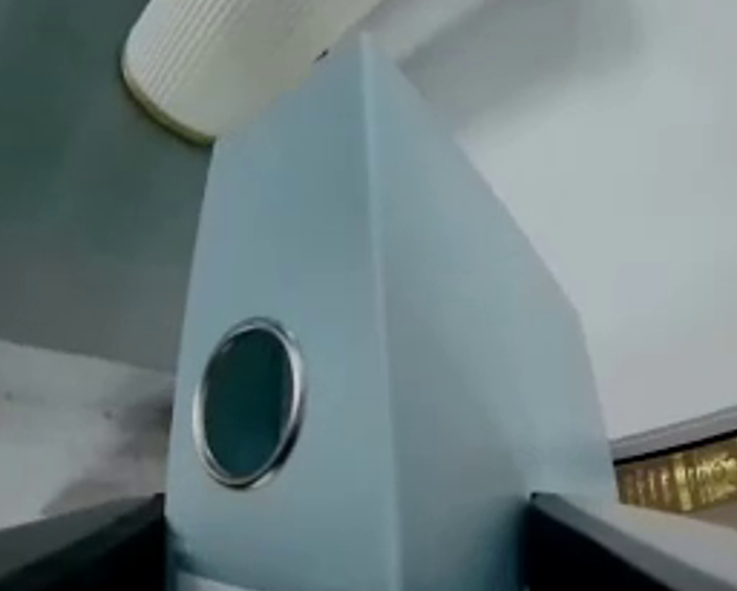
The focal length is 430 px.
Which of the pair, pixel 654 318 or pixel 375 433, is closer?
pixel 375 433

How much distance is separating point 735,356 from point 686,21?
0.451 m

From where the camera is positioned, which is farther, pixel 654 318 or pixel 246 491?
pixel 654 318

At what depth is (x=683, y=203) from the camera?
44.1cm

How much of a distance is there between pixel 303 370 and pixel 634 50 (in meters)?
0.687

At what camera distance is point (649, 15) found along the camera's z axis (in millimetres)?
504

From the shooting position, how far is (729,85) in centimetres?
42.1

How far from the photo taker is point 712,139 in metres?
0.429

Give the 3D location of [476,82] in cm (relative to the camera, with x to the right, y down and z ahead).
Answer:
(18.3, -35.7, 67.9)

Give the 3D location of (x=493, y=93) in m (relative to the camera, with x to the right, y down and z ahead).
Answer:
(0.203, -0.324, 0.651)

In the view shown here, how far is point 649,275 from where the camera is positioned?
17.80 inches

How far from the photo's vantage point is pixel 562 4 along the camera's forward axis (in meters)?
0.602

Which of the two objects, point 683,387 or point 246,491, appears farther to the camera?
point 683,387

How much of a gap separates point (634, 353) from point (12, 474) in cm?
84.4

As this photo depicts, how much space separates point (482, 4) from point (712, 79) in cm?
44.4

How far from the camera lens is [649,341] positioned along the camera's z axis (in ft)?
1.430

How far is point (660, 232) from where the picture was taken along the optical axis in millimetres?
453
